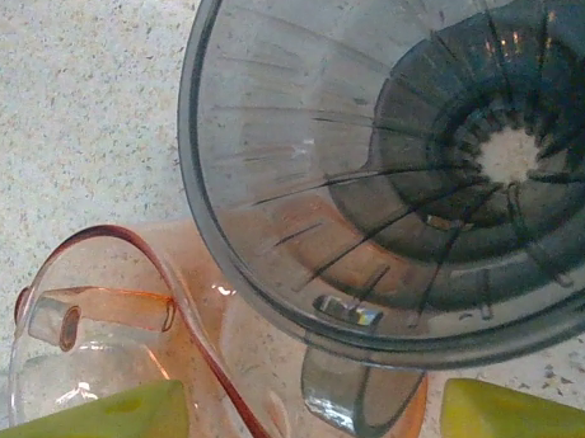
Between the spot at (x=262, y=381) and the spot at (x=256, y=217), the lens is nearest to the spot at (x=256, y=217).
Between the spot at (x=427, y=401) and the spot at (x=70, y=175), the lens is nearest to the spot at (x=427, y=401).
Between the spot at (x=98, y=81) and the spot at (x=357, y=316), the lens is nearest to the spot at (x=357, y=316).
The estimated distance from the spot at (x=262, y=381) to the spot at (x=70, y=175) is 7 inches.
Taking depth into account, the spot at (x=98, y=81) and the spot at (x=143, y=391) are 10 inches apart.
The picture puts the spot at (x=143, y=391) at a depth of 3 inches.
